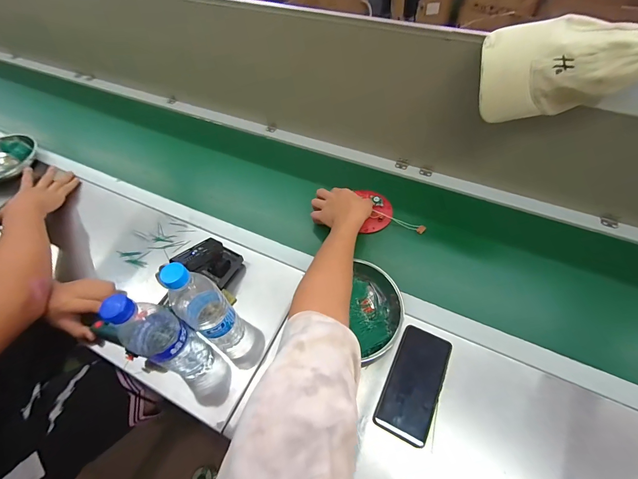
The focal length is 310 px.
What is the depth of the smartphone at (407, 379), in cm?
47.9
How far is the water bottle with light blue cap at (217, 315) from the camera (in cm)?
47.4
